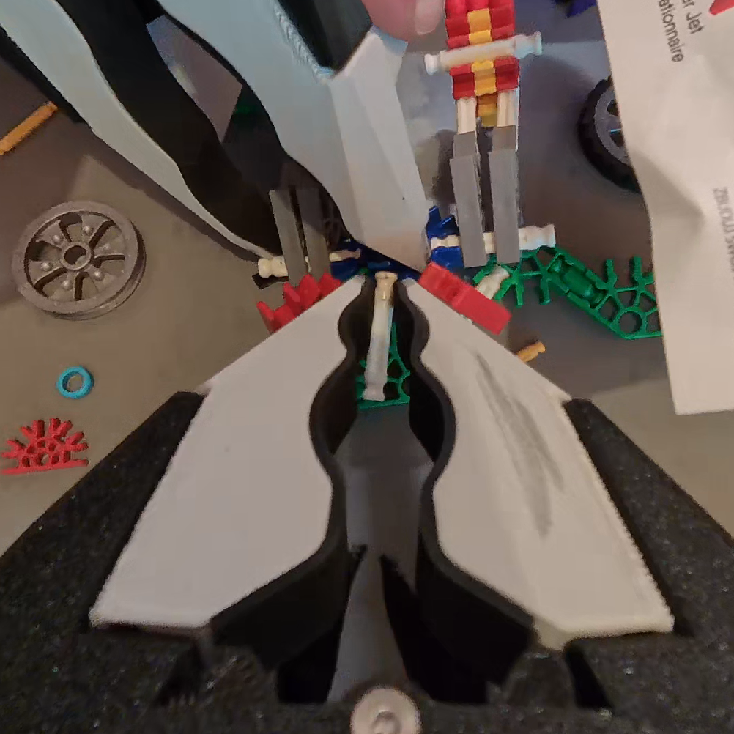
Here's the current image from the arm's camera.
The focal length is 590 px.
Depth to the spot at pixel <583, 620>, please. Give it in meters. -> Roughly 0.064 meters
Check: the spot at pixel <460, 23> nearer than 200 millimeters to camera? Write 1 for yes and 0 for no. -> 1
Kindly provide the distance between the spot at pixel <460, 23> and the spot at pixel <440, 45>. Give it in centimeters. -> Roughly 5.5 centimeters
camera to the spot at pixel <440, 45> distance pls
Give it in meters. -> Roughly 0.208 meters
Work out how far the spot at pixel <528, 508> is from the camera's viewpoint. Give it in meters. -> Roughly 0.077 meters
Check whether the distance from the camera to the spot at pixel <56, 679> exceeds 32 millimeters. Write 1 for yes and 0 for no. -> 1
